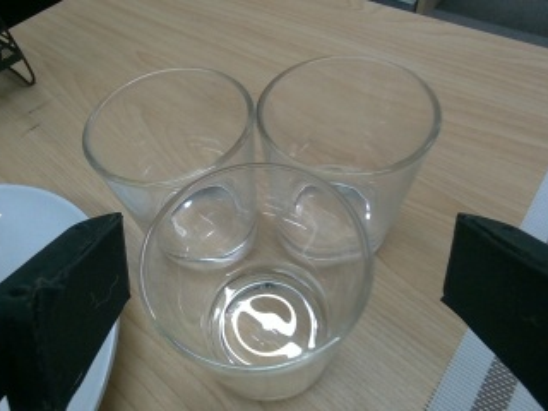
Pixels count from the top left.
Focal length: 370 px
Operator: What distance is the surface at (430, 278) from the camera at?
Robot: about 19.8 cm
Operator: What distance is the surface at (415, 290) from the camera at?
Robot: about 19.5 cm
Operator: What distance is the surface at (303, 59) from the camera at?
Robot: about 31.6 cm
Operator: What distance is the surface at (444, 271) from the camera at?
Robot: about 20.0 cm
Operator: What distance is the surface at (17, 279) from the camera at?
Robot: about 5.9 cm
